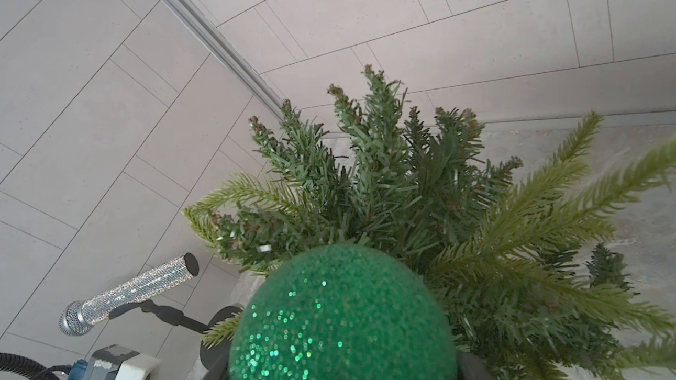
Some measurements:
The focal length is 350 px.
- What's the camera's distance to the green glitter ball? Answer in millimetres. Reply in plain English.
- Along the camera's viewing axis, the green glitter ball is 70 mm out.
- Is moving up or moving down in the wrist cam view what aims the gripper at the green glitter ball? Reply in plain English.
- In the wrist camera image, pointing straight at the green glitter ball requires the gripper to move up.
